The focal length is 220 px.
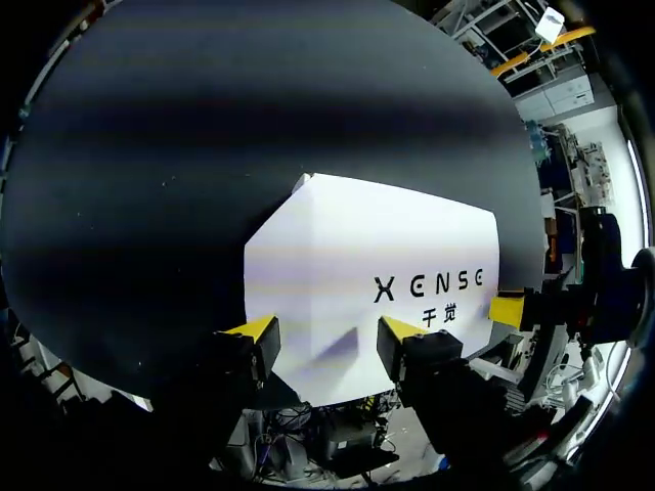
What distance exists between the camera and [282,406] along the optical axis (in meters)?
0.141

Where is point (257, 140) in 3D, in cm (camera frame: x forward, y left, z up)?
(14.4, 5.4, 7.5)

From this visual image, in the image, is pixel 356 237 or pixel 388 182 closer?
pixel 356 237

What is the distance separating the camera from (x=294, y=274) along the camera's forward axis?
0.111 metres

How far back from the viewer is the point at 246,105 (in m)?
0.141

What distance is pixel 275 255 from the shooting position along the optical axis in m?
0.113

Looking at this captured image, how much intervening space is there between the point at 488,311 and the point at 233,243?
0.809ft

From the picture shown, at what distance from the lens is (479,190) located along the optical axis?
0.763ft

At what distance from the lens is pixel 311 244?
112mm

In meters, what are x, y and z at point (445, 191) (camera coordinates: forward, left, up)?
(0.205, -0.126, 0.052)

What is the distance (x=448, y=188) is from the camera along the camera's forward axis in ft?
0.681

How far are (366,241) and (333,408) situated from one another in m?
1.057

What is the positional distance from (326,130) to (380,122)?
59mm

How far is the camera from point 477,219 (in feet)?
0.544

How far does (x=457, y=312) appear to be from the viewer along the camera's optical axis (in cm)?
15.2

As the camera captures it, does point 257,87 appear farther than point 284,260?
Yes

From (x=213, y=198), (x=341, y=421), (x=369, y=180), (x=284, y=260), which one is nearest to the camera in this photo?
(x=284, y=260)

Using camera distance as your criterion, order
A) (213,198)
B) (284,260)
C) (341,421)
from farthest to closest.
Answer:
(341,421)
(213,198)
(284,260)

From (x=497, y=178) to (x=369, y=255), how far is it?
30.3 centimetres

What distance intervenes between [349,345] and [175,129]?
0.199 meters

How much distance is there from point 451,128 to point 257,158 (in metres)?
0.243

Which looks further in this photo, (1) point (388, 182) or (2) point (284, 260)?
(1) point (388, 182)

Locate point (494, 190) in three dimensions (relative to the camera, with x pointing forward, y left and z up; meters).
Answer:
(0.251, -0.250, 0.075)
